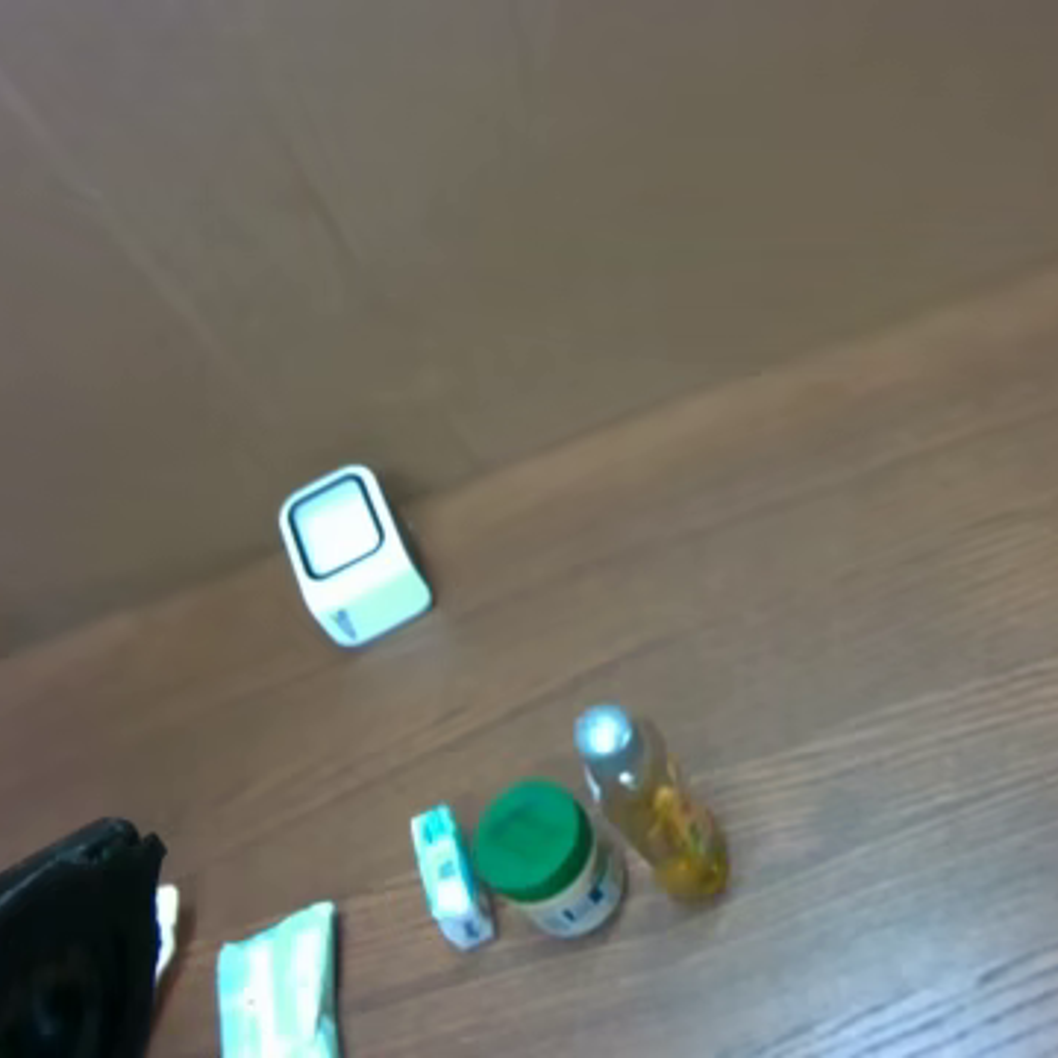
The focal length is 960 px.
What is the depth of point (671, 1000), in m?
0.539
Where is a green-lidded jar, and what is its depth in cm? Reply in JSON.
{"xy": [545, 862], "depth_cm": 52.7}
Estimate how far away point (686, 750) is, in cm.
64.1
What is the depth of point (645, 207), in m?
0.746
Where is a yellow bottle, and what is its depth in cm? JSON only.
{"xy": [639, 783], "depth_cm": 49.0}
